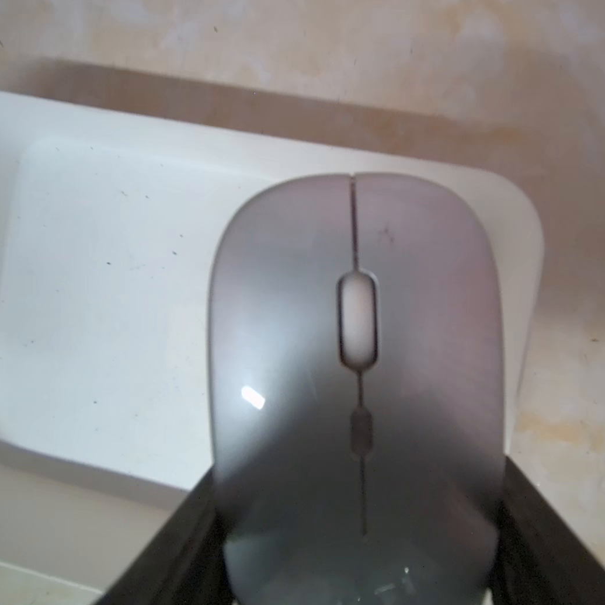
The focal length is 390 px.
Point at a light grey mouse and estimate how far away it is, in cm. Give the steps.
Location: (324, 427)
Endpoints: (211, 397), (503, 397)
Apparent size = 503 - 211 = 292 px
Real size ≈ 5.4 cm
Distance from the camera = focal length * real size / apparent size = 390 * 5.4 / 292 = 7.2 cm
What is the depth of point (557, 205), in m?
0.18
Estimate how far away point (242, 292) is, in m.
0.07
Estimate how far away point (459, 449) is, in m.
0.07
